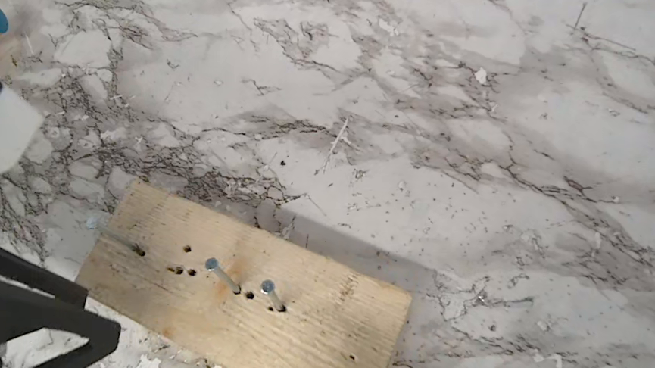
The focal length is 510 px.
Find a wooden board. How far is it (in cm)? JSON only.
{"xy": [312, 352], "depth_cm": 28.3}
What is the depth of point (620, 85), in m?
0.36
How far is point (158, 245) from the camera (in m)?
0.33
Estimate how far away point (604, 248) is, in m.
0.32
